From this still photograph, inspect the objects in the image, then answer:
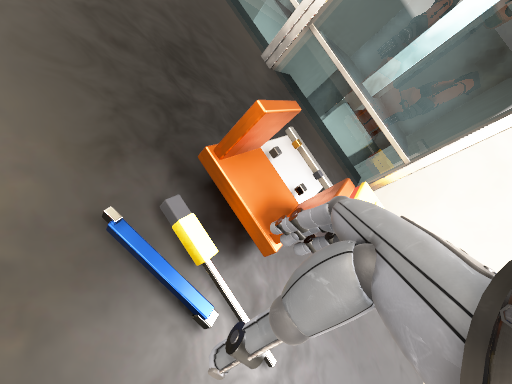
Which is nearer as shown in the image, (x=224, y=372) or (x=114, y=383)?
(x=224, y=372)

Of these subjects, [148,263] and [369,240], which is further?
[148,263]

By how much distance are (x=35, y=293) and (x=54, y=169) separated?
0.354 ft

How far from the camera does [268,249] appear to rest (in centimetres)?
26.3

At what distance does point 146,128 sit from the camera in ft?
0.935

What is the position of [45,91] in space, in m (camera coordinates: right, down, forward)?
(-0.223, -0.107, 0.224)

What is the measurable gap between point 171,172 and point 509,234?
6.133 feet

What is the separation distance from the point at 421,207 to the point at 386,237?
1721mm

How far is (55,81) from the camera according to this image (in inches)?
9.26

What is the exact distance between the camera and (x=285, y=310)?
8.2cm

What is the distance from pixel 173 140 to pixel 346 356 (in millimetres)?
424

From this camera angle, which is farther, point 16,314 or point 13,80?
point 13,80

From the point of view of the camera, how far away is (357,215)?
0.089m

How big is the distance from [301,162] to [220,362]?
0.390 metres

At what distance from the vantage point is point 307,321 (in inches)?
2.99

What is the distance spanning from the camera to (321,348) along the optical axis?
305 mm

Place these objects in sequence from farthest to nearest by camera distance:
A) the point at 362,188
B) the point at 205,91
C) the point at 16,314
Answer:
the point at 362,188 → the point at 205,91 → the point at 16,314

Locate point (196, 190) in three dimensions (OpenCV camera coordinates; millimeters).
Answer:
(-82, -2, 291)

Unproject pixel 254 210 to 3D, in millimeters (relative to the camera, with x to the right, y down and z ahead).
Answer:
(-2, 23, 266)

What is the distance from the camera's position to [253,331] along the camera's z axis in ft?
0.306

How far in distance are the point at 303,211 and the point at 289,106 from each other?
16.8 centimetres

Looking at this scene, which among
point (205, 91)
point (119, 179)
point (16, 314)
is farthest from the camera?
point (205, 91)

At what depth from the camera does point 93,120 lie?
243 millimetres
